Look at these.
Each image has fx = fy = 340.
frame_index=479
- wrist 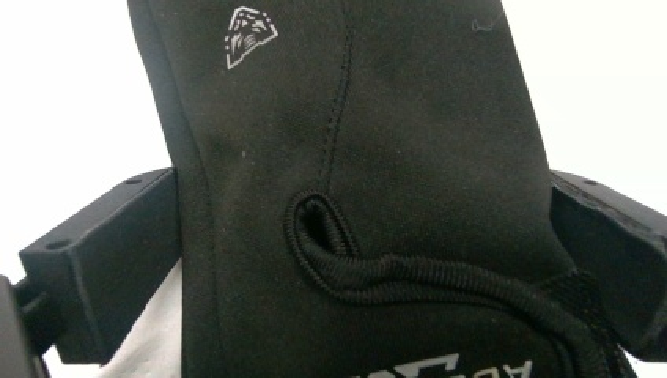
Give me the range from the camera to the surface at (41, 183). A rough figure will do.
11 centimeters
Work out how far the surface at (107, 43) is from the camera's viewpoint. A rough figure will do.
11 centimeters
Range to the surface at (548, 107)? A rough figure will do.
12 centimeters
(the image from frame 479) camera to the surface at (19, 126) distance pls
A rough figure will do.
11 centimeters
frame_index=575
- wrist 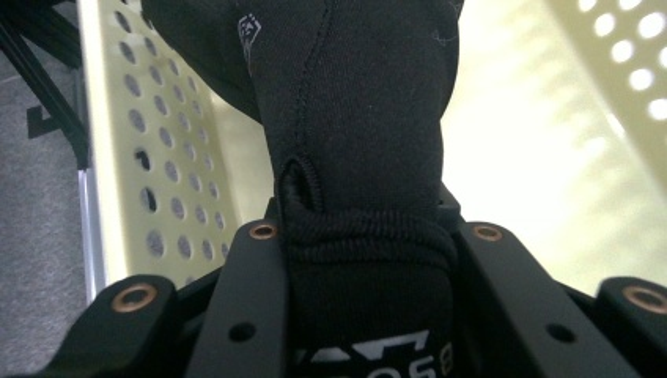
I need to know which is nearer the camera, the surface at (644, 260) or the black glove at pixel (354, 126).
the black glove at pixel (354, 126)
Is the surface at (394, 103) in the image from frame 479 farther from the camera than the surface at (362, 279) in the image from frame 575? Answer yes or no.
yes
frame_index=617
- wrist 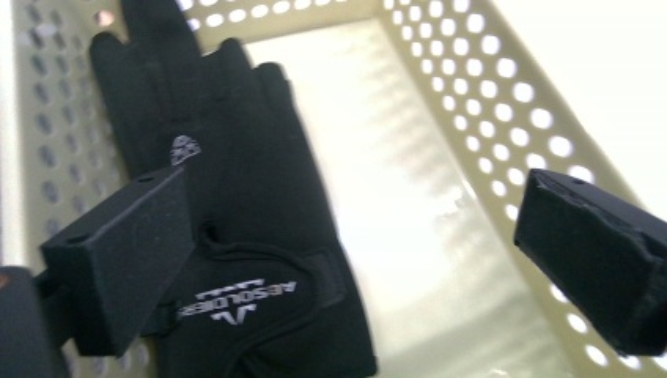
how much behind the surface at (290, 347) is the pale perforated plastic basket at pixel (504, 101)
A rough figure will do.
3 centimeters
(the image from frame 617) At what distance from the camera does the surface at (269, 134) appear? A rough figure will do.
17 centimeters
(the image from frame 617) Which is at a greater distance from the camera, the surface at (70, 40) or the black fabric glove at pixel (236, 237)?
the surface at (70, 40)
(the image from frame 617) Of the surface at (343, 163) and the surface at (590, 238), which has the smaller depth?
the surface at (590, 238)
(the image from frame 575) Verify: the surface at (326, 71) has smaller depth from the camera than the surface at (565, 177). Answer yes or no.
yes
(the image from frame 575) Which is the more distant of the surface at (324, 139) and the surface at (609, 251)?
the surface at (609, 251)
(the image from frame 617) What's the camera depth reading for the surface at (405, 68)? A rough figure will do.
24 centimeters
